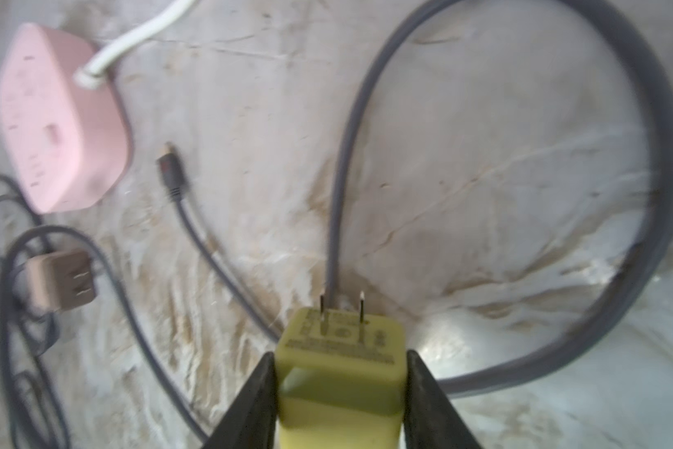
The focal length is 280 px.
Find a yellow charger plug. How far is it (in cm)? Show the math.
Location: (339, 353)
Endpoints: (277, 382), (406, 382)
Size in the image = 406 − 277 = 129 px
Physical size ≈ 3.5 cm
Depth = focal length × physical size / size in the image = 280 × 3.5 / 129 = 7.6 cm
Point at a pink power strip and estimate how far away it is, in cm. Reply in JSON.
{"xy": [63, 129], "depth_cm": 16.5}
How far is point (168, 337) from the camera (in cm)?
19.8
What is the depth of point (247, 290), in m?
0.158
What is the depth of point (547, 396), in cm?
10.2
